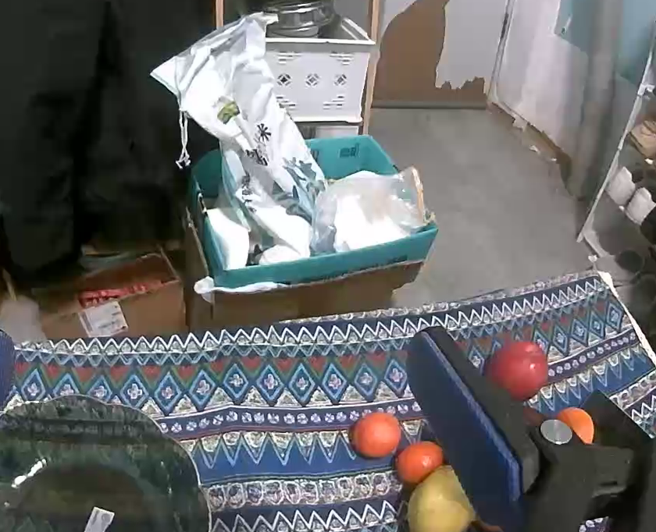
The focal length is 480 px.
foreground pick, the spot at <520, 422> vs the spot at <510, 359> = spot at <520, 422>
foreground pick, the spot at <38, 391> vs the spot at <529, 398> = spot at <38, 391>
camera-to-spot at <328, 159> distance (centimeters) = 87.5
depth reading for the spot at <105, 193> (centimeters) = 68.3
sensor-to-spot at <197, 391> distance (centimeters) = 46.5
